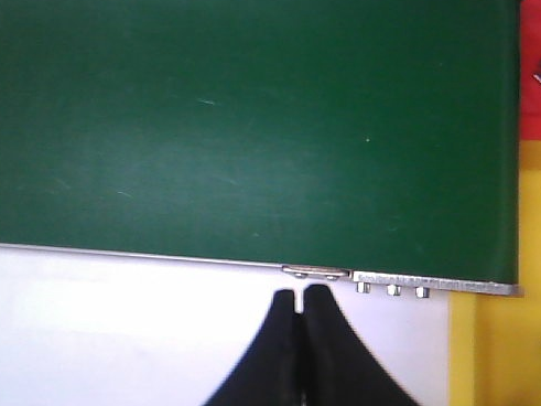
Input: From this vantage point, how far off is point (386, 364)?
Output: The depth is 0.316m.
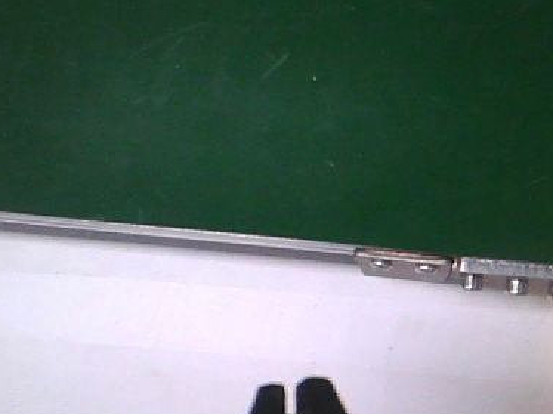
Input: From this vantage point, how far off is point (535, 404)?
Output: The depth is 0.292m.
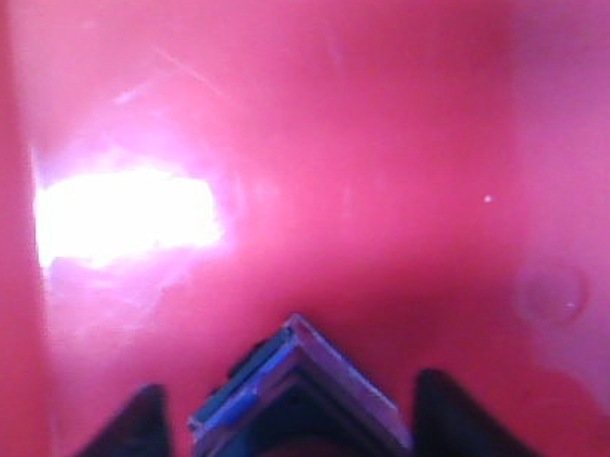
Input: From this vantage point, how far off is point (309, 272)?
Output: The depth is 0.157m.
